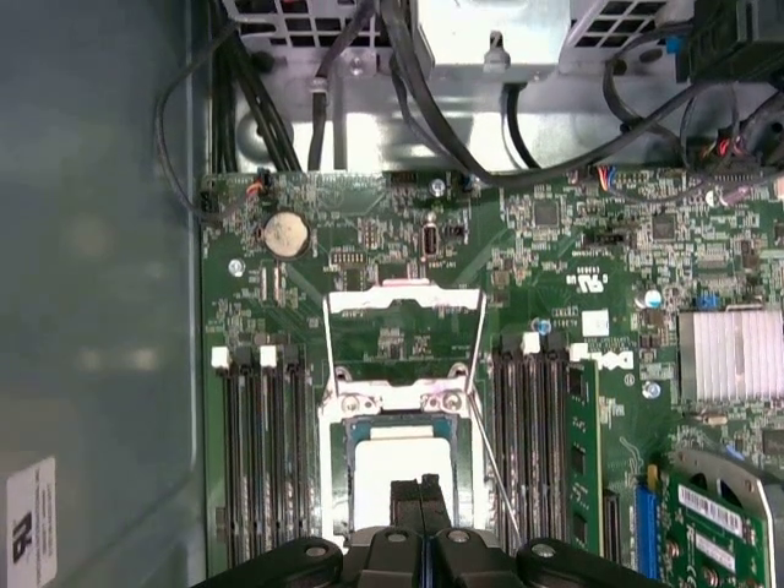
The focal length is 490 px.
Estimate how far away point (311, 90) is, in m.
0.239
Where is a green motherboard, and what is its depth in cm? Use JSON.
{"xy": [548, 297], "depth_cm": 23.1}
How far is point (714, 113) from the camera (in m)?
0.243
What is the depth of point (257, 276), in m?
0.226
